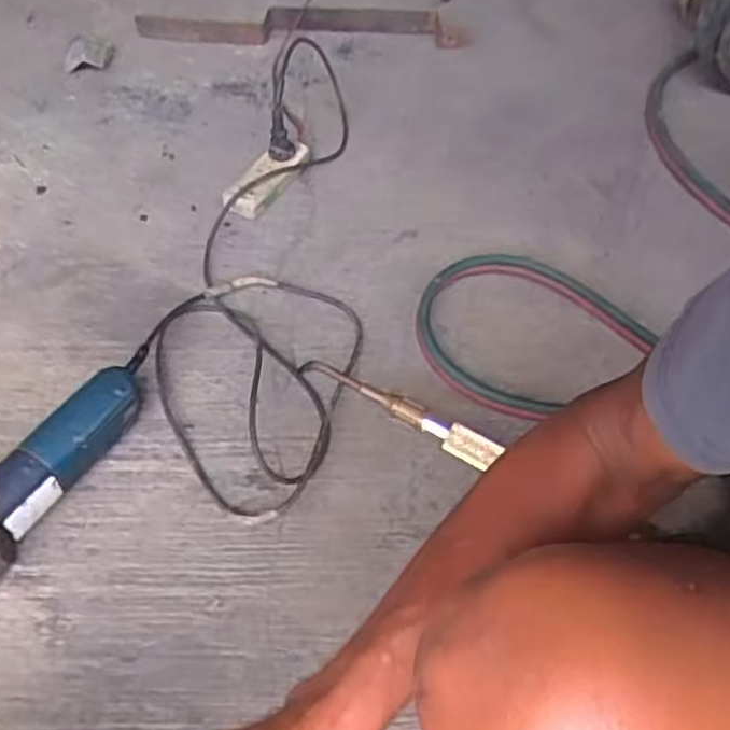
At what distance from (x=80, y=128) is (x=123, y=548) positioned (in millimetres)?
651

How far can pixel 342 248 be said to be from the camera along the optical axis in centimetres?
96.2

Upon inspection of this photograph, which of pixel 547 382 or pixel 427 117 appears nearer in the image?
pixel 547 382

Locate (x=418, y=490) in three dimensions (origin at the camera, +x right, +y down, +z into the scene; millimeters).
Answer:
(53, 123, 771)

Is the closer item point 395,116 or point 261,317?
point 261,317

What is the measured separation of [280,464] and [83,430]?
7.41 inches

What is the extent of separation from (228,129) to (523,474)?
2.726ft

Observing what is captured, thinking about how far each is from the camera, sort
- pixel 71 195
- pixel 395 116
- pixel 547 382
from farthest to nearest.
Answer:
1. pixel 395 116
2. pixel 71 195
3. pixel 547 382

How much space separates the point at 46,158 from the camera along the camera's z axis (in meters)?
1.05

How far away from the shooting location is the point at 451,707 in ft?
0.91

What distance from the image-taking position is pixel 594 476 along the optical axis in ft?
1.38

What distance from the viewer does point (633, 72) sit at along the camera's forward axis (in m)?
1.19

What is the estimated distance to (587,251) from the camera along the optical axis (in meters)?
0.97

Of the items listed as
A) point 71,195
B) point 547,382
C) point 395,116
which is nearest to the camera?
point 547,382

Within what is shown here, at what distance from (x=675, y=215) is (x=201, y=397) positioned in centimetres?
65.4

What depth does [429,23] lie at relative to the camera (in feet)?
4.06

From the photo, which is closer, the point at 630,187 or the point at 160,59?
the point at 630,187

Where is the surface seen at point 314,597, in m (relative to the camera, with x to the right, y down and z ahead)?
(-0.044, 0.206, 0.700)

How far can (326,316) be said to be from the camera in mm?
895

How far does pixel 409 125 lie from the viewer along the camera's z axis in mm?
1139

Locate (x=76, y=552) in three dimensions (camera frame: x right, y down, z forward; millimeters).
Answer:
(-264, 172, 722)

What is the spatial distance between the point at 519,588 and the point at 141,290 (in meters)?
0.73

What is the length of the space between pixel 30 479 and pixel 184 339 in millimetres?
234
